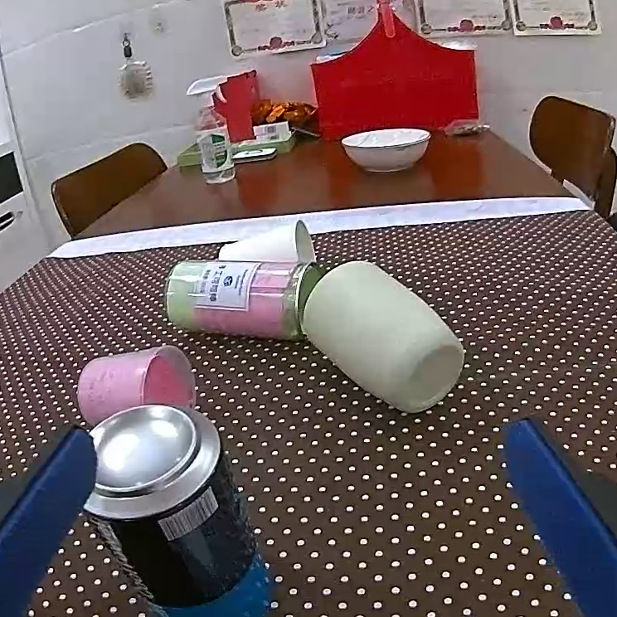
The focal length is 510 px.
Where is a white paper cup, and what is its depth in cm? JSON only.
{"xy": [360, 316], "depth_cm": 34.1}
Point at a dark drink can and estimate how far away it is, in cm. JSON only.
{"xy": [166, 507], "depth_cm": 16.3}
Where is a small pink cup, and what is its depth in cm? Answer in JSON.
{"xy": [153, 376], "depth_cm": 33.1}
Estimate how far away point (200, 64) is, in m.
1.423
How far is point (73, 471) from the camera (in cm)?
9.7
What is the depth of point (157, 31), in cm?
138.9
